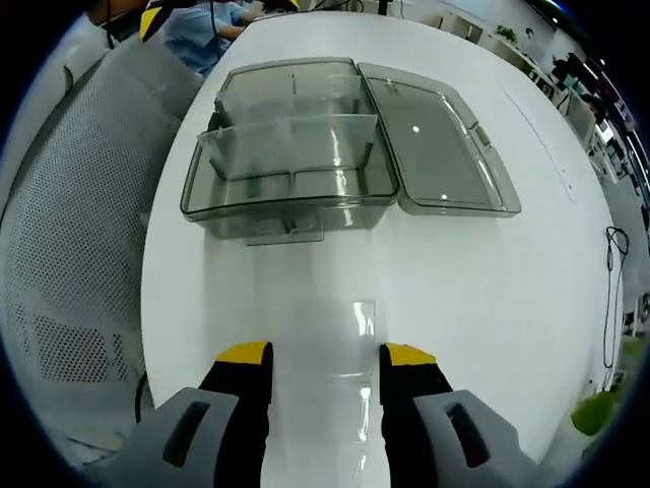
Query: Camera distance of the box at (289, 153), in centimeters?
Result: 13.6
Query: What's the camera's distance to the spot at (375, 278), in centimeters?
Result: 13.2
Query: what is distance of the spot at (291, 265) to the camera
Answer in centimeters.
Result: 13.4
Query: Tell me if the spot at (173, 248) is nearer to the camera than 6 cm. (yes/no)
Result: No
Query: Can you measure the spot at (173, 248) to the box at (289, 153), in centimeters?
Result: 11.4
Query: How far is the spot at (199, 370) from the spot at (278, 362), in centimeters?
Result: 6.0
Query: Tell me the distance from the viewpoint to the spot at (248, 85). Answer in centimeters.
Result: 15.3
Query: What distance is the spot at (199, 370) from the camera at, in centimeters?
Result: 11.2
